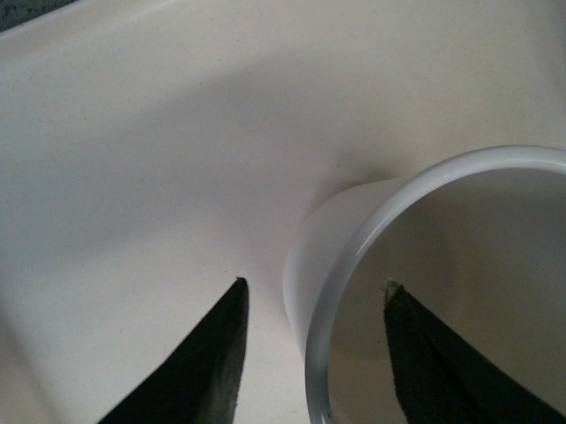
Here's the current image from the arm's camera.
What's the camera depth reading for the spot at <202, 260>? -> 14.9 centimeters
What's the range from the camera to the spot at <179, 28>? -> 14.8 centimeters
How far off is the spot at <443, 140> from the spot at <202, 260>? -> 11.8 centimeters
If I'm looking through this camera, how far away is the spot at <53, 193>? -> 14.3 centimeters
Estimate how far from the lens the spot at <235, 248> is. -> 15.0 centimeters
